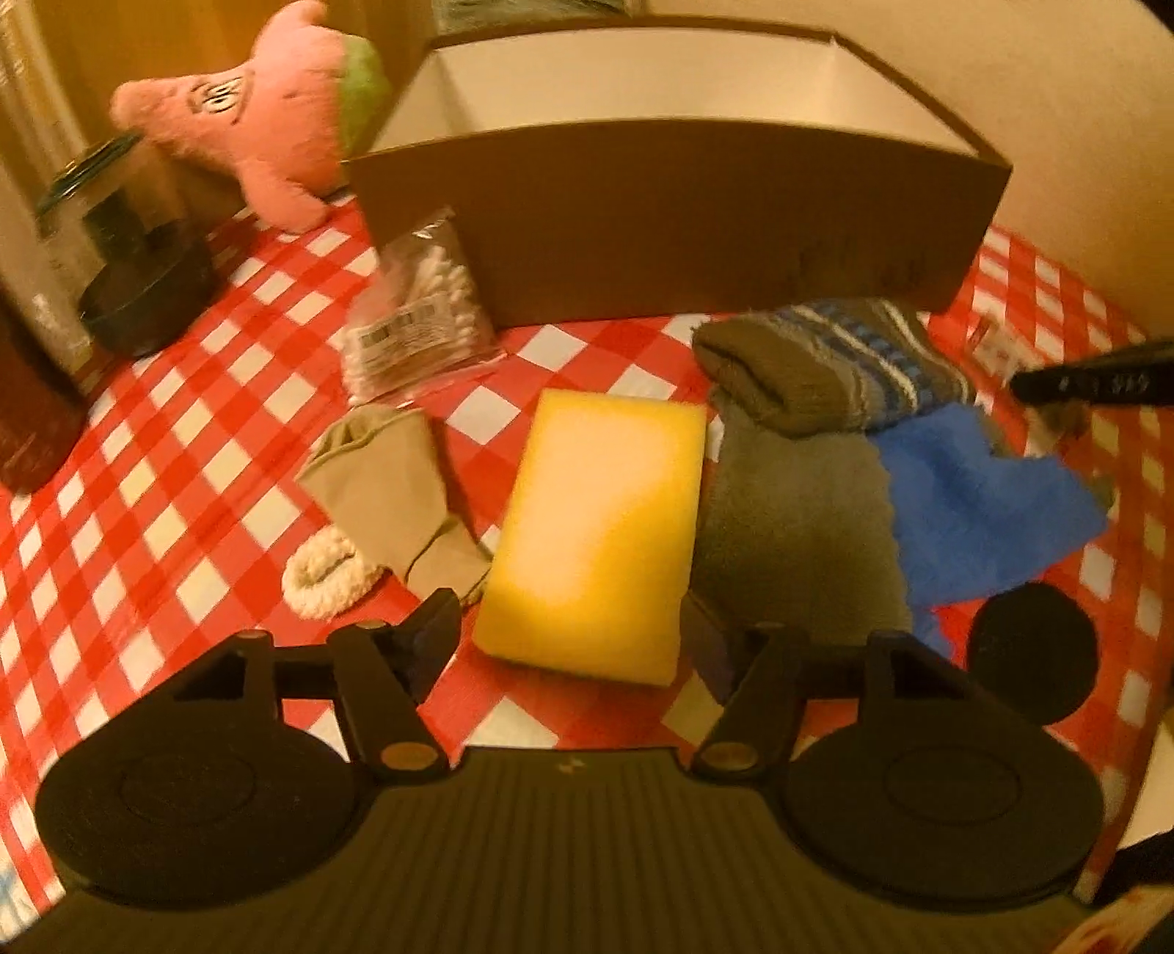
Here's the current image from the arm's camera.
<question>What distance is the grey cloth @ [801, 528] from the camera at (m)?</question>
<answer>about 0.194 m</answer>
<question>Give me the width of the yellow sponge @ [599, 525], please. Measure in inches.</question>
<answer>about 2.7 in</answer>
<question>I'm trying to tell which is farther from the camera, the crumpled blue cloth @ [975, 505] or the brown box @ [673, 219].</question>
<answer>the brown box</answer>
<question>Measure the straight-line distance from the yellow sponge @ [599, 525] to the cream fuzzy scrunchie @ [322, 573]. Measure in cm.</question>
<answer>about 12.6 cm</answer>
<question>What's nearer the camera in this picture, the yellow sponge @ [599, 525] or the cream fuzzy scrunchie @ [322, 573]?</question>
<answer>the yellow sponge</answer>
